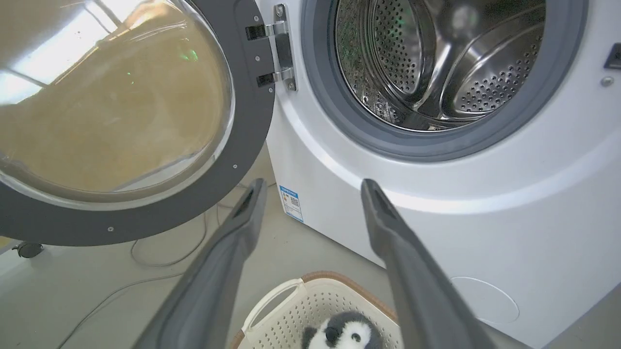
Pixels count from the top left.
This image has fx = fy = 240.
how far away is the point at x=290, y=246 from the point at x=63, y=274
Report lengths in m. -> ~0.684 m
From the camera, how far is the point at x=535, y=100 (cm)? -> It's roughly 24.0 cm from the lens.
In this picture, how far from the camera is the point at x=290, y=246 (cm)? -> It's 65.1 cm away.
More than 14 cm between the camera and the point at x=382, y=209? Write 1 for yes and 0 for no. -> 0
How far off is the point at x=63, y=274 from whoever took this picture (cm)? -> It's roughly 66.2 cm from the lens.
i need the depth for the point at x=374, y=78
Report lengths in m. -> Its depth is about 0.729 m.
